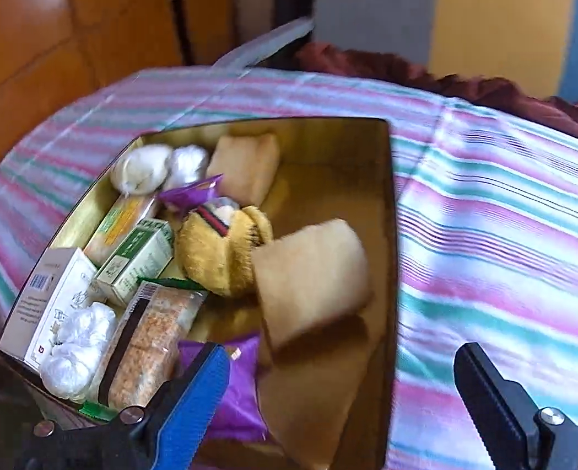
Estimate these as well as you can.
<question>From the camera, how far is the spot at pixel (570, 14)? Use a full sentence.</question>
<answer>Measured from the camera, the spot at pixel (570, 14) is 19.8 inches away.</answer>
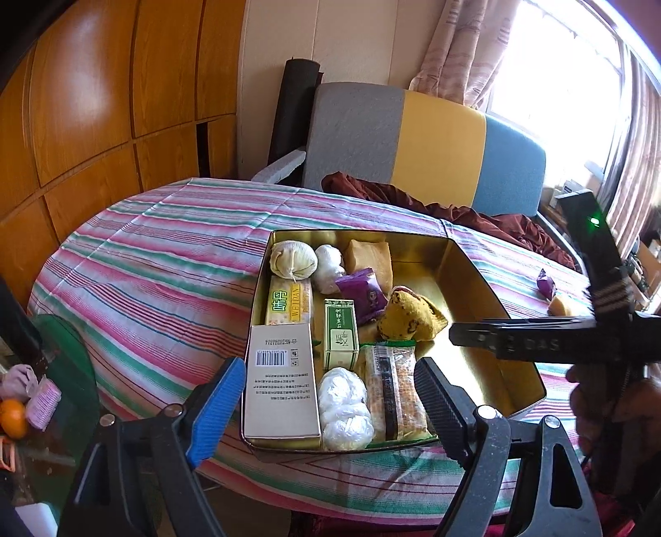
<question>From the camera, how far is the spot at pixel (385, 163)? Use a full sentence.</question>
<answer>Measured from the camera, the spot at pixel (385, 163) is 37.1 inches away.</answer>
